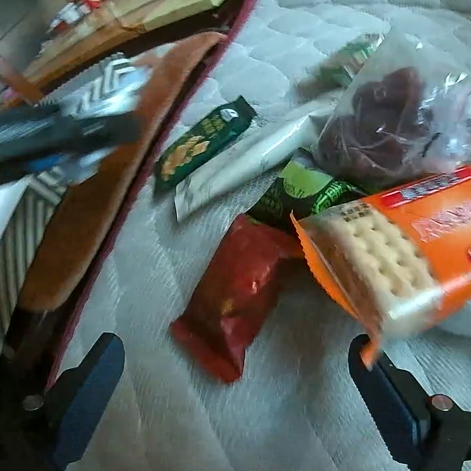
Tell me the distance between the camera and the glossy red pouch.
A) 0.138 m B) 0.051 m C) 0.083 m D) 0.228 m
A
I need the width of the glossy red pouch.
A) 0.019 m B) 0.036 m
B
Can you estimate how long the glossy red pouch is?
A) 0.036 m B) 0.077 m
B
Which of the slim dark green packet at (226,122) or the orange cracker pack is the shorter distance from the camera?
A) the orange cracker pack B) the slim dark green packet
A
